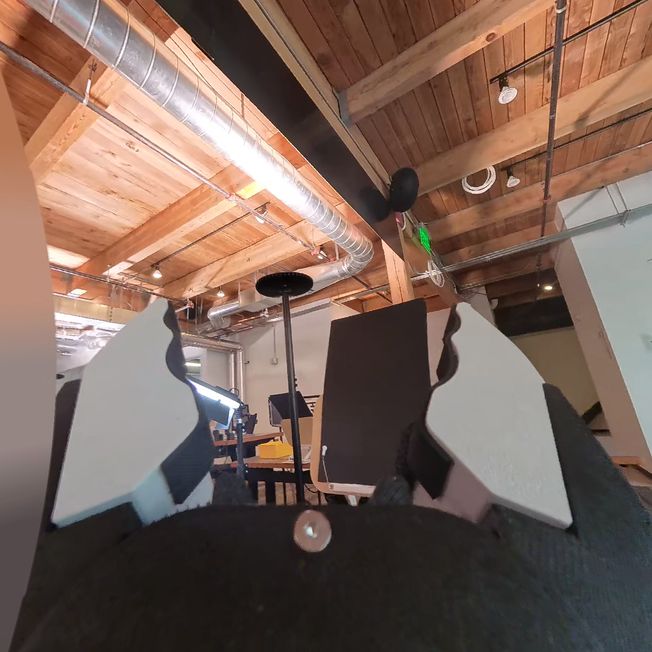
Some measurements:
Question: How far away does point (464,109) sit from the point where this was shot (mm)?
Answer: 2770

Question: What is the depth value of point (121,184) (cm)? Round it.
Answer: 315

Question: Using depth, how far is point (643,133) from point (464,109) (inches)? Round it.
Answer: 82

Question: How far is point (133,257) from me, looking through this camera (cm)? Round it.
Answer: 385

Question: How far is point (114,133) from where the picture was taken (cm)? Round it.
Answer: 257

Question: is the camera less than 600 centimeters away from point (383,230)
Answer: yes

